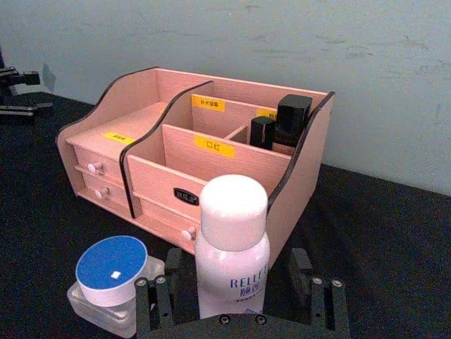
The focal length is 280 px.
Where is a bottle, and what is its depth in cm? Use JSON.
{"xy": [232, 241], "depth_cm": 13.8}
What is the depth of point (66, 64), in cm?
69.9
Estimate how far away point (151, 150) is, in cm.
32.1
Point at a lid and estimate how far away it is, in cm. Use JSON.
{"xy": [234, 199], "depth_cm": 13.6}
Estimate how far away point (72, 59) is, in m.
0.679
